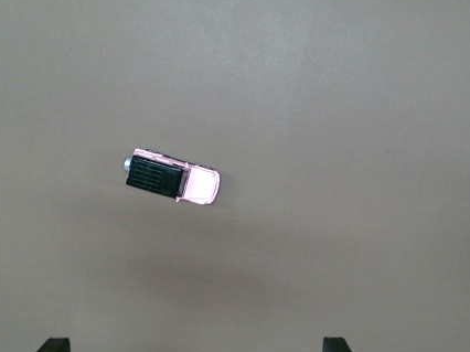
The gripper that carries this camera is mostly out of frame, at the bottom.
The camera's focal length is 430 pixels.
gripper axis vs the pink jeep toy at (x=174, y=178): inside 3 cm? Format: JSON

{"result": false}

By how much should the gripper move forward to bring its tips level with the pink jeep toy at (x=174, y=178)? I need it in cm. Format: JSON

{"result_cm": 41.3}

